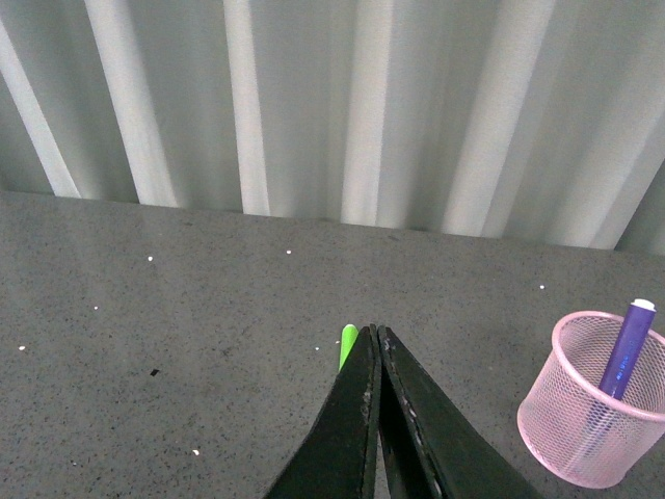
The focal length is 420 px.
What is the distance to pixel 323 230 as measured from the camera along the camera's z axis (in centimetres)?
57.9

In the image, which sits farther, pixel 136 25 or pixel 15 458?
pixel 136 25

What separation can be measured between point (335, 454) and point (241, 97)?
1.633 feet

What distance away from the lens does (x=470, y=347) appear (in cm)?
40.9

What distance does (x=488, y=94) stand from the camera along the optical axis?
1.535 feet

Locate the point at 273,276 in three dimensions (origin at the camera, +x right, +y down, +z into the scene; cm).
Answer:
(-6.9, 2.4, 48.8)

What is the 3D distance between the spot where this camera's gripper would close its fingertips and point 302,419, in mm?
261

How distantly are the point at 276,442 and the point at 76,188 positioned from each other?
1.649 feet

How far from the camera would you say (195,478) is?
292 millimetres

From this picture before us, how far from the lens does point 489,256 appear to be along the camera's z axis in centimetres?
54.4

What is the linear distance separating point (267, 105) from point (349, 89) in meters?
0.10

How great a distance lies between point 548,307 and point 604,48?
292mm

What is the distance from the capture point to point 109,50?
47.8 centimetres

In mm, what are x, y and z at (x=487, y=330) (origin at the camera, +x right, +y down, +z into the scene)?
(161, 77, 430)

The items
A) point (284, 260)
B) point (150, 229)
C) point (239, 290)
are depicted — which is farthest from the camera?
point (150, 229)

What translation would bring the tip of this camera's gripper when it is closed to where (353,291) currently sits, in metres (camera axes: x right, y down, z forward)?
(0.015, 0.019, 0.370)

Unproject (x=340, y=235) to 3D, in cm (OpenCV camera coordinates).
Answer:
(1.1, -2.8, 56.8)

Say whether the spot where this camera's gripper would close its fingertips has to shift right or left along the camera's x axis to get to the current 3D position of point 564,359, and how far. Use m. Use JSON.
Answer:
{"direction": "right", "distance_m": 0.146}

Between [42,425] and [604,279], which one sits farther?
[604,279]

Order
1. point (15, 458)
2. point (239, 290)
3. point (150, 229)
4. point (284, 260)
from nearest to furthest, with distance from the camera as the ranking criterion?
1. point (15, 458)
2. point (239, 290)
3. point (284, 260)
4. point (150, 229)

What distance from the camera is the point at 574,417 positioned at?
0.28 m

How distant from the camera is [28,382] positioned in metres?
0.35

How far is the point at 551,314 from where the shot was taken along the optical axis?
0.45 m

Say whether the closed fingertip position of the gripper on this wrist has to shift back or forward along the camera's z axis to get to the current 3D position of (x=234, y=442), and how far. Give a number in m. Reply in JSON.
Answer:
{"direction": "forward", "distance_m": 0.214}

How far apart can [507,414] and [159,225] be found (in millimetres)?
477

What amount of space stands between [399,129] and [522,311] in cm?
25.5

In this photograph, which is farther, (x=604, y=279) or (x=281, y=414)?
(x=604, y=279)
